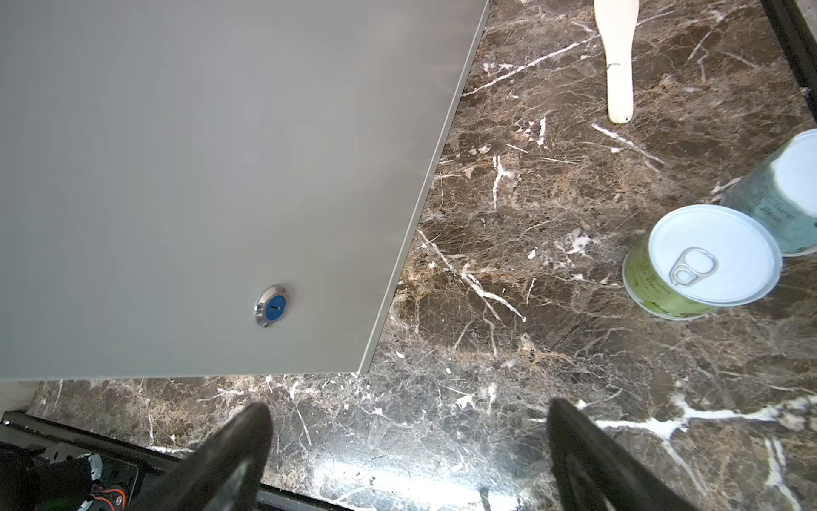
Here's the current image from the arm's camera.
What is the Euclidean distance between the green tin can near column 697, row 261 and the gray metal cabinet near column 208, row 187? 32.8 cm.
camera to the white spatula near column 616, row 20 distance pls 37.2 cm.
